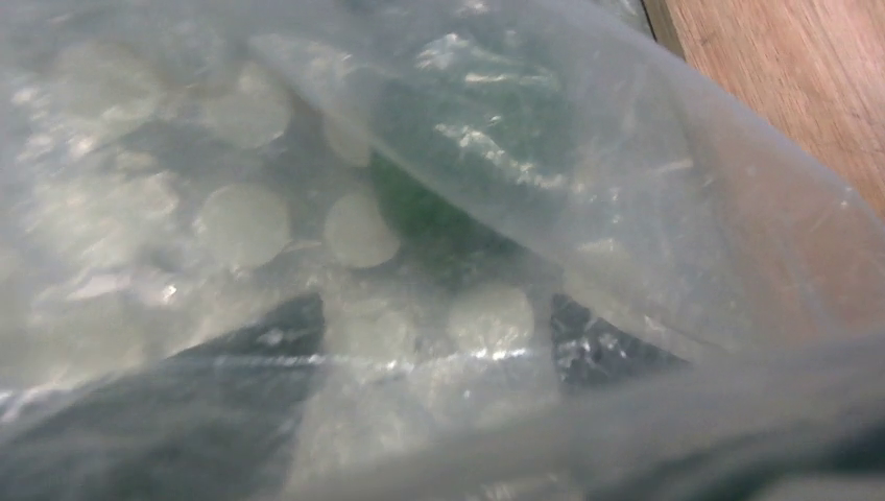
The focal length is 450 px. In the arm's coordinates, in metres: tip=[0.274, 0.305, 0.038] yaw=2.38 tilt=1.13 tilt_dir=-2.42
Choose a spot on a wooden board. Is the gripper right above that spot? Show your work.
Wooden board: at (791, 52)
Going straight down, the gripper lands at: (427, 310)
Gap right in the picture ≈ 0.186 m
Gap up in the picture ≈ 0.134 m
Picture right, in the arm's axes = (cos(yaw), sin(yaw)) = (cos(2.38), sin(2.38)) = (-0.724, 0.690)
Picture up, in the arm's axes = (-sin(yaw), cos(yaw)) = (-0.690, -0.724)
Move = gap right × picture right + gap up × picture up = 0.186 × (-0.724, 0.690) + 0.134 × (-0.690, -0.724) = (-0.227, 0.031) m
Goal = tip + move = (0.274, 0.305) + (-0.227, 0.031) = (0.047, 0.336) m
Length of the move = √((-0.227)² + 0.031²) = 0.229 m
Lined up (within 0.02 m)? 0.229 ≥ 0.02, so no
